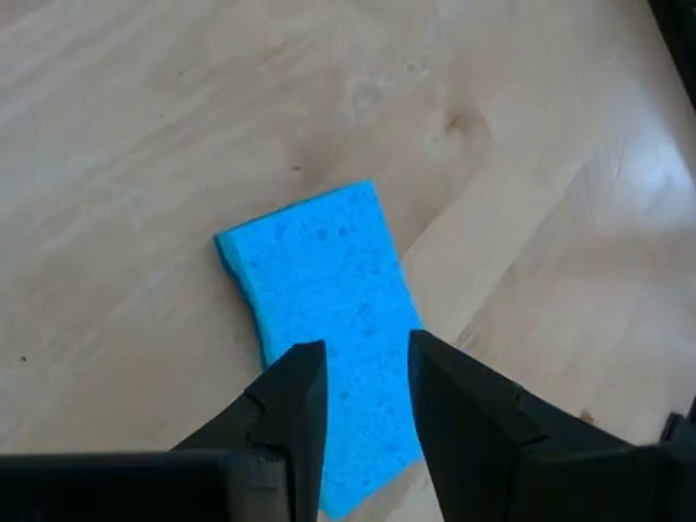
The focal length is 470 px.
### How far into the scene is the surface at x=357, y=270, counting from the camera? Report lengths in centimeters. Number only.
16.3

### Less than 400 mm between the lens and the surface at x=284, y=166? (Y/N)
Y.

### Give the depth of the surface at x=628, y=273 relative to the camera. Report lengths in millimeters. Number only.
298

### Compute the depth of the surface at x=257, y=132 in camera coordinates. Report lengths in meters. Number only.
0.166

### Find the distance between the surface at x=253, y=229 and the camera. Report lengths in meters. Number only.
0.145

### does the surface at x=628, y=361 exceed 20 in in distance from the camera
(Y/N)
N.

